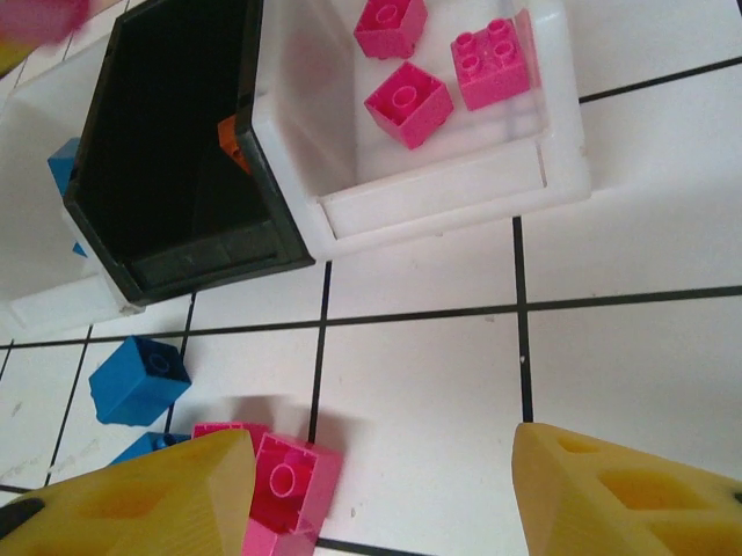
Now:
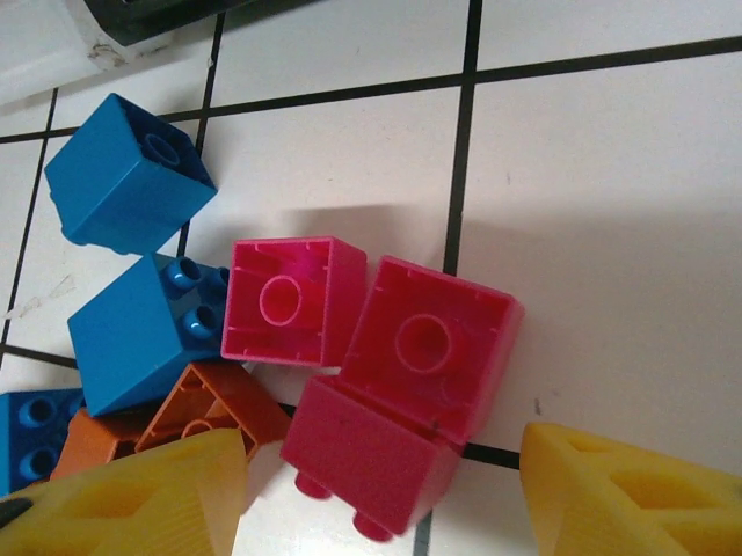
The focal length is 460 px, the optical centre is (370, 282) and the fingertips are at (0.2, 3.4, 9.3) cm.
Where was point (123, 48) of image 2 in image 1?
[139, 307]
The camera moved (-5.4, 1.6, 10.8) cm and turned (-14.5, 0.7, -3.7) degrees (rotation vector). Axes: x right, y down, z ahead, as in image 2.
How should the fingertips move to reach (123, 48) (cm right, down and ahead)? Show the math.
In image 1: (139, 307)
Lens distortion: small
Corrected for the turn = (139, 307) rotated by (14.5, -0.7, 3.7) degrees = (129, 173)
Parallax in y = 173 − 48 = 125 px
Pixels from centre = 173 − 282 = -109 px
Depth = (focal length × move down − pixels from centre × move ahead) / parallax = (460 × 1.6 − (-109) × 10.8) / 125 = (736 − (-1177.2)) / 125 = 1913.2 / 125 = 15.3 cm
Right of the camera ≈ -8.3 cm
Down from the camera ≈ -7.9 cm
Offset = (right, down, depth) − fingertips = (-8.3, -7.9, 15.3) − (0.2, 3.4, 9.3) = (-8.5, -11.3, 6.0) cm
Between the fingers? no
